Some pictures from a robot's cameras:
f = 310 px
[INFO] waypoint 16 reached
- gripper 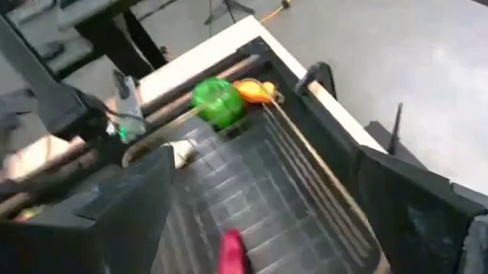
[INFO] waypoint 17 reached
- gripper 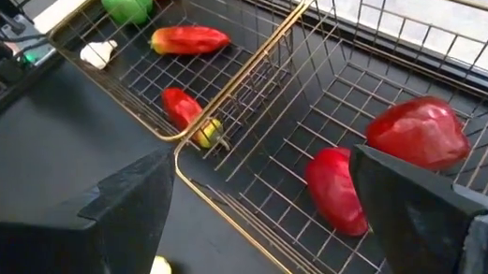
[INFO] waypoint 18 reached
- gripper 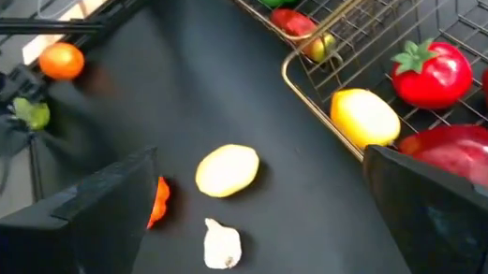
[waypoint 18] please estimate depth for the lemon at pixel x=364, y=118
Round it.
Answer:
31 cm
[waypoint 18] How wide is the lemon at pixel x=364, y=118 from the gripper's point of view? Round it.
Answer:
5 cm
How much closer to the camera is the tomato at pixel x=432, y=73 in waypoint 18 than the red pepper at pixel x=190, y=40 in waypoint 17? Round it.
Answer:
18 cm
